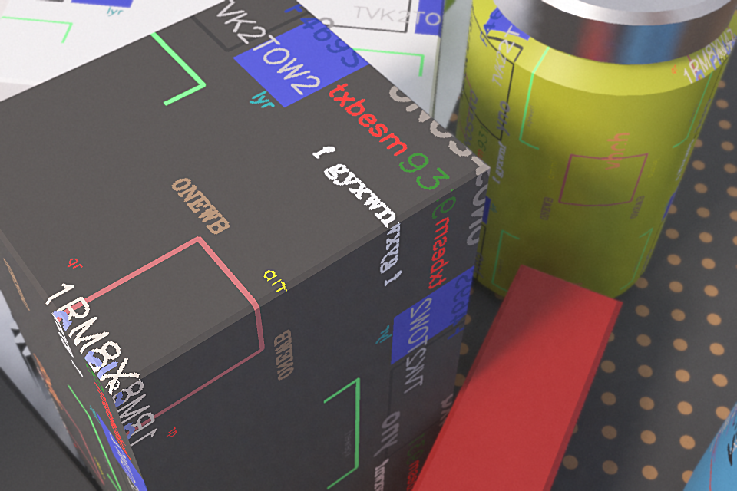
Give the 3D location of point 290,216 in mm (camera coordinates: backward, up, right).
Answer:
(-161, 5, -13)

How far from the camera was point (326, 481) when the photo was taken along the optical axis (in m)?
0.21

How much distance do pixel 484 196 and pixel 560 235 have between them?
0.10 meters

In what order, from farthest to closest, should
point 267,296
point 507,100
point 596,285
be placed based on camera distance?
point 596,285
point 507,100
point 267,296

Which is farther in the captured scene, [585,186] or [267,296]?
[585,186]

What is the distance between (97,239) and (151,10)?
0.13 metres

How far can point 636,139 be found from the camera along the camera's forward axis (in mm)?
237

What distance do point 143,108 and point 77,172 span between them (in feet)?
0.06

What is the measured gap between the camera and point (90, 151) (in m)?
0.17

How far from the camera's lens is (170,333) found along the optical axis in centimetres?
14.6

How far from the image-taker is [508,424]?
0.745 feet

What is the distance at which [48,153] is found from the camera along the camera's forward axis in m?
0.17

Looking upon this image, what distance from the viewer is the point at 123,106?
176mm

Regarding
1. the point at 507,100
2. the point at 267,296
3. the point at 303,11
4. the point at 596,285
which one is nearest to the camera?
the point at 267,296

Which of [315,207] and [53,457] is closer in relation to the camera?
[315,207]

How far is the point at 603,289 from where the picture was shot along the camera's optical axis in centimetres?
28.8

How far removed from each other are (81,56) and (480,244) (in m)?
0.12

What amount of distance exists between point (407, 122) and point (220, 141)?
0.108 feet

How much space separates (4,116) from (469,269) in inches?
3.52

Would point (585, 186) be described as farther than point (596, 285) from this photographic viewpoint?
No

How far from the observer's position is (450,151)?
0.17 m

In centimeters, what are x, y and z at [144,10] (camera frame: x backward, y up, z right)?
(-26.9, 6.4, -6.1)

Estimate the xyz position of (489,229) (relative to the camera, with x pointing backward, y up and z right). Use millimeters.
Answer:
(-278, 5, 34)
